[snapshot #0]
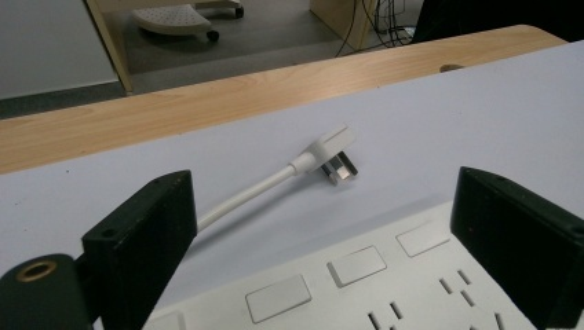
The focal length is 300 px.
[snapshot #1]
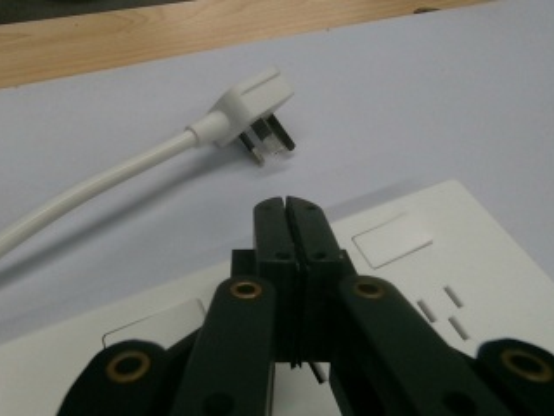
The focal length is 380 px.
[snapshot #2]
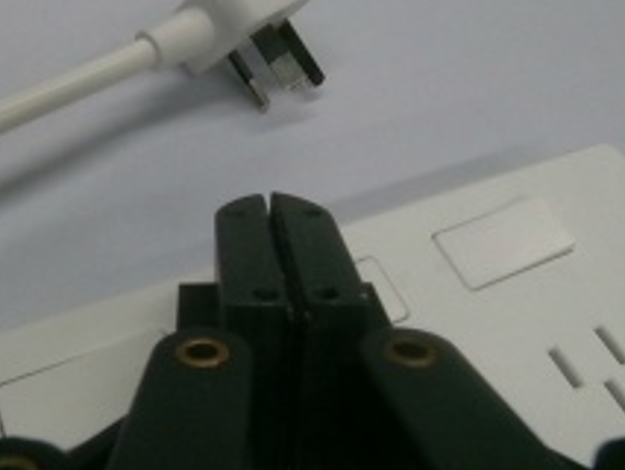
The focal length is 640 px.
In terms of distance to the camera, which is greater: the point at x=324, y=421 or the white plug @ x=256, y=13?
The white plug @ x=256, y=13 is further.
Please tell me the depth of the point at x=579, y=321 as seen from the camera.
I'd say 135 mm.
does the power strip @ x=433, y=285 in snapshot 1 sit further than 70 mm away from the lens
yes
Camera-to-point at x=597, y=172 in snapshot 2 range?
161 mm, roughly.
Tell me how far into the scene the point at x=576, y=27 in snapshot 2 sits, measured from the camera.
It's roughly 239 mm from the lens.
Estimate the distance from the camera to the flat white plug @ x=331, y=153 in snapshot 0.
That's 202 mm.
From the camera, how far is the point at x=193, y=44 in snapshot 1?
Roughly 268 mm from the viewpoint.
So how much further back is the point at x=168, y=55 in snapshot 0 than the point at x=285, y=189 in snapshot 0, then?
The gap is 1281 mm.
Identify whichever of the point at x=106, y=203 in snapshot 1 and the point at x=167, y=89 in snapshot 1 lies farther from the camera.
the point at x=167, y=89 in snapshot 1
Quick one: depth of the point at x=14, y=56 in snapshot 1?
The point at x=14, y=56 in snapshot 1 sits about 227 mm away.
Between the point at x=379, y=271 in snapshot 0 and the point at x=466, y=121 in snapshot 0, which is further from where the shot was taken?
The point at x=466, y=121 in snapshot 0.
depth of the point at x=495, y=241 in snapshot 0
Estimated at 82 mm.
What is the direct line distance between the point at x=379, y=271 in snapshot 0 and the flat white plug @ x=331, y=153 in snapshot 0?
That's roughly 81 mm.
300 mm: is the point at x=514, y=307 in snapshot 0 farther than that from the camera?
no
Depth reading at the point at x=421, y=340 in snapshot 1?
I'd estimate 60 mm.
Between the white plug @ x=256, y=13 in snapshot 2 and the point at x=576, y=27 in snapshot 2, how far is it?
Estimated: 138 mm.
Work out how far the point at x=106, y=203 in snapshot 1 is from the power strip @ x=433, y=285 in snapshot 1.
132 mm
